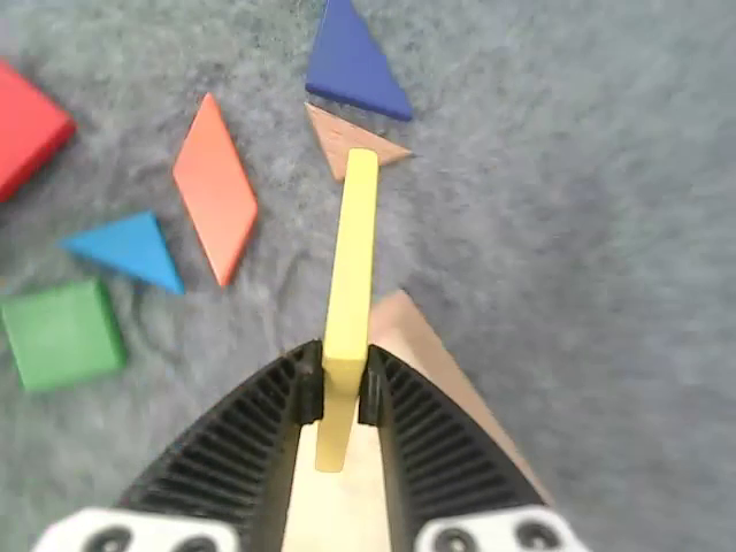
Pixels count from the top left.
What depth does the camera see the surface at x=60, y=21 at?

roughly 0.206 meters

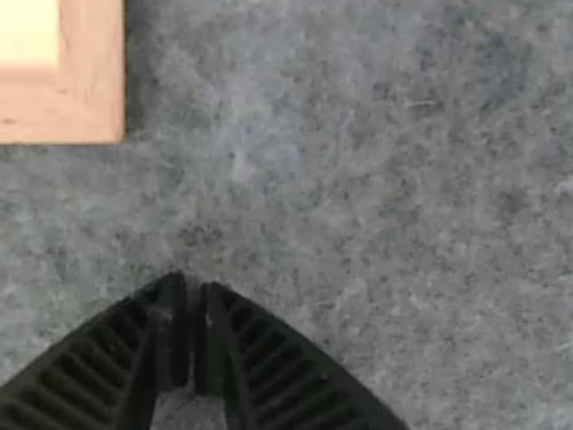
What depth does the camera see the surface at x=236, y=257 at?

roughly 0.121 meters

